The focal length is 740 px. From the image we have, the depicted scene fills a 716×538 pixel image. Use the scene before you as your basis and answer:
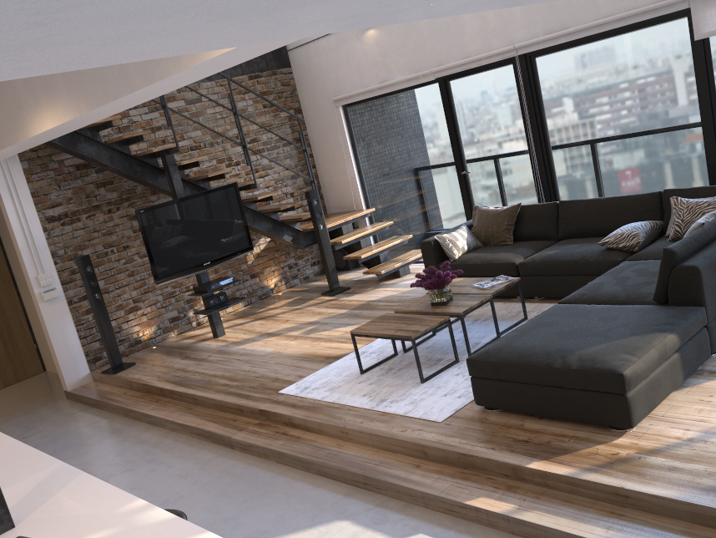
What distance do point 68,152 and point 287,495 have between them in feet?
14.3

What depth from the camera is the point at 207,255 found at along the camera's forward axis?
752 centimetres

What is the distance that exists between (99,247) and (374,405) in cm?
414

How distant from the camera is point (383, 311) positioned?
23.7ft

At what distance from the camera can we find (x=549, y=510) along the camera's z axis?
11.3 ft

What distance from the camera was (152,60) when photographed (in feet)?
11.1

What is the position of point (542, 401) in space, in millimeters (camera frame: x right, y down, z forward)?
(1016, 728, 4079)

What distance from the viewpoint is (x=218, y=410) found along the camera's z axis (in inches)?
230

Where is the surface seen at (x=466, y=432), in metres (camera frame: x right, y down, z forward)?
(0.62, 0.93, 4.22)

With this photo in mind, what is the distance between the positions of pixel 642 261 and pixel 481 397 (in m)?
1.85

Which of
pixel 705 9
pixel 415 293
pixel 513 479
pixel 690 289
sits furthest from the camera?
pixel 415 293

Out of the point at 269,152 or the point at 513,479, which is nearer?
the point at 513,479

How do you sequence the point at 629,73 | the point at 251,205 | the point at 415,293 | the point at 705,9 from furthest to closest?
1. the point at 251,205
2. the point at 415,293
3. the point at 629,73
4. the point at 705,9

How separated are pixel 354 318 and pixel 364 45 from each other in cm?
330

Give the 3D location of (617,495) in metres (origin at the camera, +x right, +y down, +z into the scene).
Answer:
(1.17, 1.02, 3.35)

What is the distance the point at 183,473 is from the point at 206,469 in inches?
6.8

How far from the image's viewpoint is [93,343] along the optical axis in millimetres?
7650

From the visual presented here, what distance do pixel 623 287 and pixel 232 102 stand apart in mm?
4554

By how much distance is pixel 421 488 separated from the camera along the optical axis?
3.92 metres

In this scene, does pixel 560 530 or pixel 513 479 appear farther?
pixel 513 479

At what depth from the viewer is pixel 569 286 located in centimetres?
609

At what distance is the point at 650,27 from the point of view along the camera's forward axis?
6342 millimetres

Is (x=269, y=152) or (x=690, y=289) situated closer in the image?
(x=690, y=289)
